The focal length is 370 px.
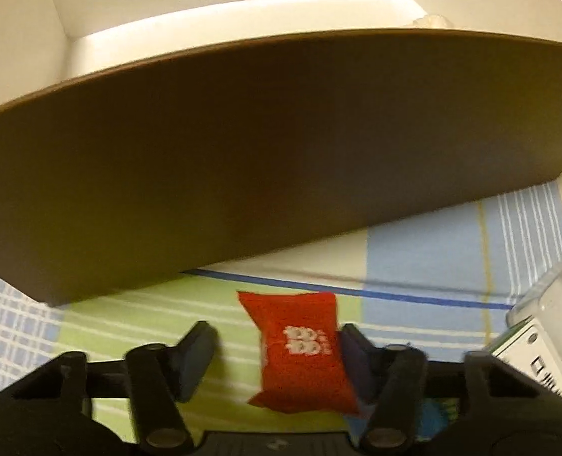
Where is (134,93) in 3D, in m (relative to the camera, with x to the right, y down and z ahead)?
(-0.035, -0.033, 0.082)

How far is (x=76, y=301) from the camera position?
17.5 centimetres

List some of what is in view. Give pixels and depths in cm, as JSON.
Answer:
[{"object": "brown cardboard box", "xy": [266, 137], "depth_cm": 11.2}, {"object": "red snack packet", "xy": [303, 355], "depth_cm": 15.0}]

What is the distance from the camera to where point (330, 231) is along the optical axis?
7.37 inches

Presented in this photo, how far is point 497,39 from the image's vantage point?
0.092 metres

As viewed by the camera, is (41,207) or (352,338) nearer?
(41,207)

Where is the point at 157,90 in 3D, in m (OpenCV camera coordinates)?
(-0.030, -0.034, 0.084)

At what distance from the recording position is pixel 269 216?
0.515 ft

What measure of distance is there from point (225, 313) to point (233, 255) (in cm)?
2.8

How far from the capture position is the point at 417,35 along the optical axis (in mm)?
87

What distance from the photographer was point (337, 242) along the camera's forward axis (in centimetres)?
19.4

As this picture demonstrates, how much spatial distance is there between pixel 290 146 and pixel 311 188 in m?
0.031

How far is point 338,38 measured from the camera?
0.275ft

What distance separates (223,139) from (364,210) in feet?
0.299

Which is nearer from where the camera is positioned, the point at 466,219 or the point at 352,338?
the point at 352,338

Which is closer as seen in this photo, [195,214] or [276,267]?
[195,214]

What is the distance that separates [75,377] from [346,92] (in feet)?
0.348

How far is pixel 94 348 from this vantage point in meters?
0.163
